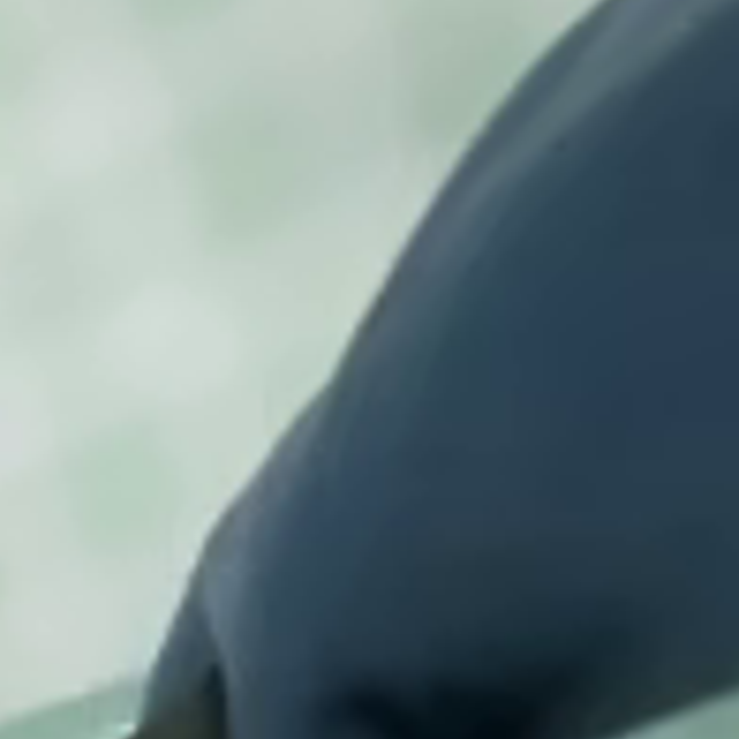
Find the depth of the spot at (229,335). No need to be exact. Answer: I'd estimate 57 centimetres.
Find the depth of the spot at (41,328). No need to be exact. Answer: I'd estimate 59 centimetres.
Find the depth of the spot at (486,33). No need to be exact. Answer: I'd estimate 53 centimetres.
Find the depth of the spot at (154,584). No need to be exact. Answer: I'd estimate 59 centimetres.
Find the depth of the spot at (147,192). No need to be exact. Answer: I'd estimate 57 centimetres.
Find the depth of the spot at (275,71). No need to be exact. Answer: I'd estimate 55 centimetres.
